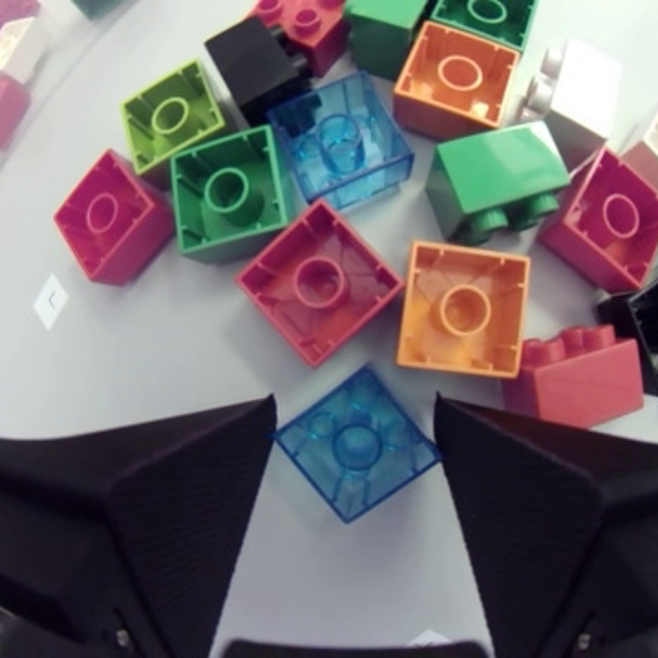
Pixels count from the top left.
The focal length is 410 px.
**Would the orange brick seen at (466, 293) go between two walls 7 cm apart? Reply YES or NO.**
YES

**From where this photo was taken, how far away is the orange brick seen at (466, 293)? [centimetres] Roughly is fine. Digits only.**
10

